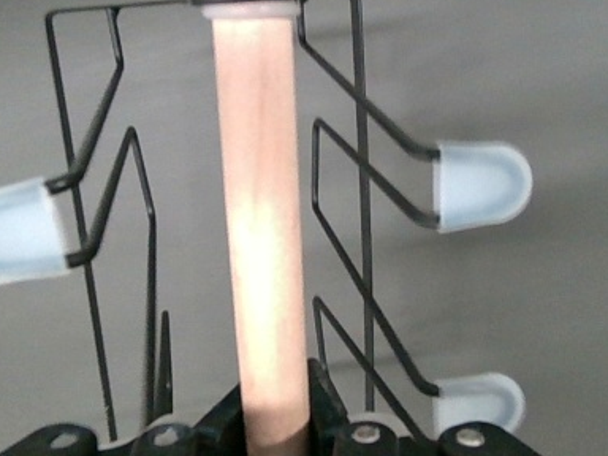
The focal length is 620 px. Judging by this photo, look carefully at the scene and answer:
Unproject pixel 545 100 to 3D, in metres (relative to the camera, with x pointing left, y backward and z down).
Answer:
(-0.160, -0.396, -0.085)

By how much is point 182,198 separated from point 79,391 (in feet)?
0.569

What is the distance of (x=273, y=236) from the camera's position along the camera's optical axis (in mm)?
123

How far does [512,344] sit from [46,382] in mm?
348

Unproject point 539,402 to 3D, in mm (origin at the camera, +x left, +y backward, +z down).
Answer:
(-174, -455, 129)

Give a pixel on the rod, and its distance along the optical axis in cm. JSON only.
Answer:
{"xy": [257, 162], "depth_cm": 11.7}

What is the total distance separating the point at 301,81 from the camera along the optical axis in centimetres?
40.6

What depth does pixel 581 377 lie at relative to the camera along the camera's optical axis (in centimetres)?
44.7

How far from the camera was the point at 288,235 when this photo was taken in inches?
4.89

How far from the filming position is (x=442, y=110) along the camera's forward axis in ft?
1.320

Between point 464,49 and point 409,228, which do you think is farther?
point 409,228

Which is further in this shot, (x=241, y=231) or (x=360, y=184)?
(x=360, y=184)

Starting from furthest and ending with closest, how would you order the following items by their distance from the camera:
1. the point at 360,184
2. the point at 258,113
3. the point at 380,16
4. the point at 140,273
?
1. the point at 140,273
2. the point at 360,184
3. the point at 380,16
4. the point at 258,113

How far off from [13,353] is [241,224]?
1.367 ft

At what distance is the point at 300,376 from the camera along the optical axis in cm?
13.6

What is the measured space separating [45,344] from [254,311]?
15.44 inches

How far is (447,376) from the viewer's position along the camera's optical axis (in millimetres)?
454

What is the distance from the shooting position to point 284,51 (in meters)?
0.112
